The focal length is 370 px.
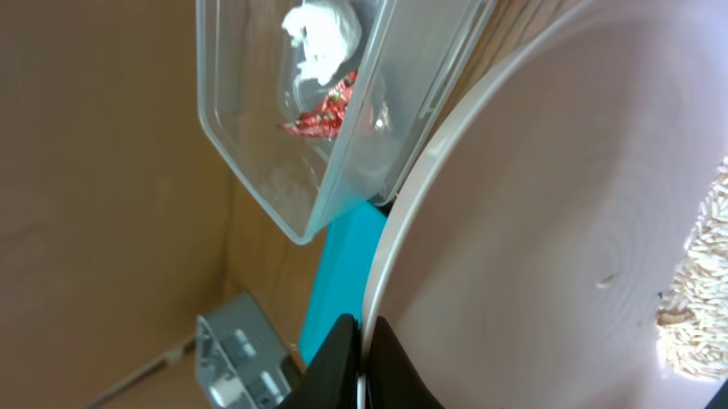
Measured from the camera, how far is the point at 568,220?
0.419 feet

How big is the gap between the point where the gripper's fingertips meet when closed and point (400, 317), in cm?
1.6

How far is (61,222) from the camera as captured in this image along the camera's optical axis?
0.47m

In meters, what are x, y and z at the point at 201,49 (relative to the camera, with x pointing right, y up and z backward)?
(-0.138, 0.133, -0.317)

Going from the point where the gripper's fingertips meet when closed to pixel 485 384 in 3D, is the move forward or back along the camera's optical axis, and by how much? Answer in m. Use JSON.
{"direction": "forward", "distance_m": 0.034}

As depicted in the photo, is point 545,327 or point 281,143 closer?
point 545,327

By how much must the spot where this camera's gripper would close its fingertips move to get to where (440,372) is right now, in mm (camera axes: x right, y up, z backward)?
(26, -20, -25)

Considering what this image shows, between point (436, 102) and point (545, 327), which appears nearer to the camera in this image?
point (545, 327)

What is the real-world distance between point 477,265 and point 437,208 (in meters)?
0.03

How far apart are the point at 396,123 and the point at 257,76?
0.545ft

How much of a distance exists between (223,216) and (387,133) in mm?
503

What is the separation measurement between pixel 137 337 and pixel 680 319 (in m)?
0.96

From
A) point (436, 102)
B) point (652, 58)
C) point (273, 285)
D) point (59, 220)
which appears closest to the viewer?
point (652, 58)

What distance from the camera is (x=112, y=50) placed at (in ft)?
1.20

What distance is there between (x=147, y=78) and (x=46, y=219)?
8.62 inches

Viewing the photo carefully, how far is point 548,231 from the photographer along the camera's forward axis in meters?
0.13

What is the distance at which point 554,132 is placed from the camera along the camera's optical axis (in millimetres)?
110

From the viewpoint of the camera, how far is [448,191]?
99 mm

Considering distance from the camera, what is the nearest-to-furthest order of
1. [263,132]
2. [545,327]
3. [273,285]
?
[545,327], [263,132], [273,285]

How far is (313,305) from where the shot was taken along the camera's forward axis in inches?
22.16

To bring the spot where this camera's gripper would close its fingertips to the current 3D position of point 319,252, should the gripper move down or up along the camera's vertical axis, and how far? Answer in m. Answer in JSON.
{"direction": "down", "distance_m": 0.034}

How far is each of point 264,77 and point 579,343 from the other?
36.1cm

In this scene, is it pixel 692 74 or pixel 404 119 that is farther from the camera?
pixel 404 119

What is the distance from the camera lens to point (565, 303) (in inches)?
5.48

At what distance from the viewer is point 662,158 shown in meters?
0.13

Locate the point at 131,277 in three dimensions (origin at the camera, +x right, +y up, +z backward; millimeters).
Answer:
(-408, -133, -650)

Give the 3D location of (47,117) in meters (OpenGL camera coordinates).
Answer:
(-0.316, 0.086, -0.368)
